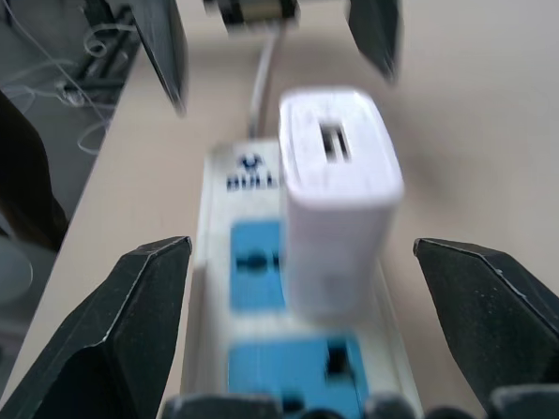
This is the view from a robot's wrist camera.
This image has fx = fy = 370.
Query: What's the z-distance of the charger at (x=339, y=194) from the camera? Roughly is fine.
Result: Maybe 8 cm.
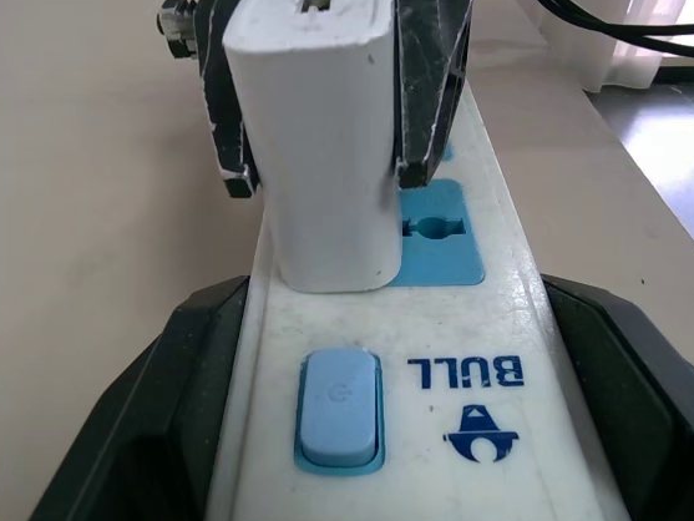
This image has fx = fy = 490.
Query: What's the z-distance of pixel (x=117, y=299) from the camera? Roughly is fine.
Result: Maybe 13 cm.
